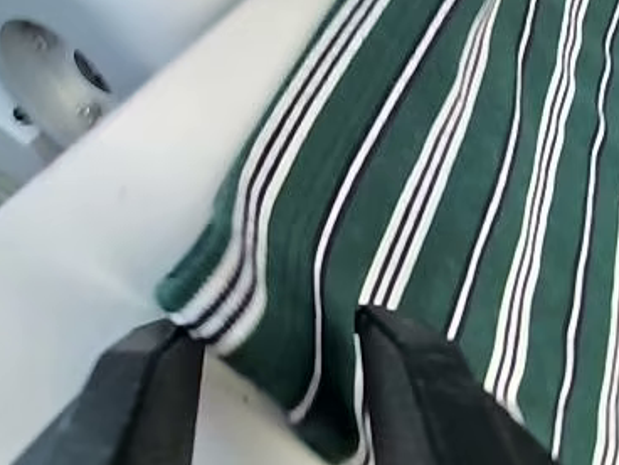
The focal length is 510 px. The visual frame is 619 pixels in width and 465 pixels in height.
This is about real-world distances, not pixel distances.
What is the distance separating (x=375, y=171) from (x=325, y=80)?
0.028 m

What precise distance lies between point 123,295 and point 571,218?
0.477ft

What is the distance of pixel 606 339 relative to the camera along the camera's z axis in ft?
0.532

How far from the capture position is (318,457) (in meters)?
0.106

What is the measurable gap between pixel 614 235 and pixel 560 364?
2.42 inches

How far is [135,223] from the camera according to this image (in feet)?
0.363

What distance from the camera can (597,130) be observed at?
0.203 metres

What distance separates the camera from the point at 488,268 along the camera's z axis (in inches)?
5.79

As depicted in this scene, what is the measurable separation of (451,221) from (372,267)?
35mm

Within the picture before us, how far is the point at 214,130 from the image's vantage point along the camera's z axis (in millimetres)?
127

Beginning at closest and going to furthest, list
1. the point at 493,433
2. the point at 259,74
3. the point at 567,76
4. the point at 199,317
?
the point at 493,433
the point at 199,317
the point at 259,74
the point at 567,76

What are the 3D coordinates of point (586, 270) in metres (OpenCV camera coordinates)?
(0.091, 0.013, 0.169)

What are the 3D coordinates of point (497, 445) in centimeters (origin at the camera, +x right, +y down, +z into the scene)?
(2.3, 2.6, 6.1)

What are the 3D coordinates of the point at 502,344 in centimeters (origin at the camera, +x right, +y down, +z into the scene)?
(5.3, 3.1, 14.1)

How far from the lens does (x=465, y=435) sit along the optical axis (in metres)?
0.061

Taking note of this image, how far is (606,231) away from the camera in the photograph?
181 millimetres

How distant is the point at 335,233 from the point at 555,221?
9.0 centimetres

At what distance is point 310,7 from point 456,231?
7.8 cm

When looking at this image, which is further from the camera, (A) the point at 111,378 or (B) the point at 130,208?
(B) the point at 130,208

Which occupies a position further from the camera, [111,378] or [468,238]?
[468,238]

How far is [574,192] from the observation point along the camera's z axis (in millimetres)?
180

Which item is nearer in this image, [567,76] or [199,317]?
[199,317]

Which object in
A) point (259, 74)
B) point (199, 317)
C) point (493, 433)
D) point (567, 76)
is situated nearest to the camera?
point (493, 433)
